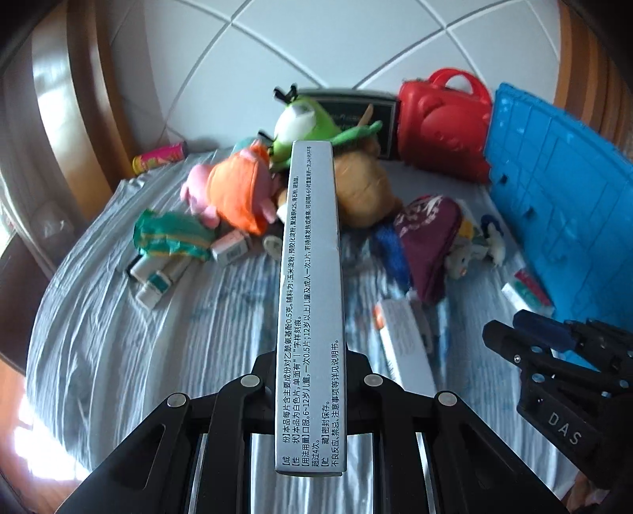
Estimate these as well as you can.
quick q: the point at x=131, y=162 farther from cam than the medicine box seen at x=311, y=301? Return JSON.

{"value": true}

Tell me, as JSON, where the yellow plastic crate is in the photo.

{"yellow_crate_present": false, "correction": "the plastic crate is blue", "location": "right side"}

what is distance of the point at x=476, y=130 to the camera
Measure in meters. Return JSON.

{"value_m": 0.404}

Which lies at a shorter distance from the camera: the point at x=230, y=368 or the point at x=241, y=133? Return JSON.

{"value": "point at x=230, y=368"}

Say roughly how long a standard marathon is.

About 42 kilometres

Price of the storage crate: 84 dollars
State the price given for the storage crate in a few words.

84 dollars

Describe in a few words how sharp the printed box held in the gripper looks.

Fairly sharp, with readable text

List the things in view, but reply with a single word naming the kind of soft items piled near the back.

Toys

